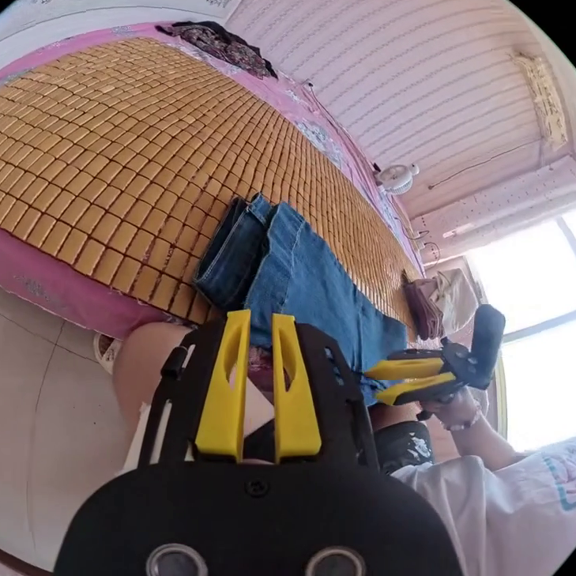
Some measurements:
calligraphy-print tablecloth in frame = No
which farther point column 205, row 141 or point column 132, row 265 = Point column 205, row 141
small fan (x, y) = column 396, row 178
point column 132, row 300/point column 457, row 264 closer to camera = Point column 132, row 300
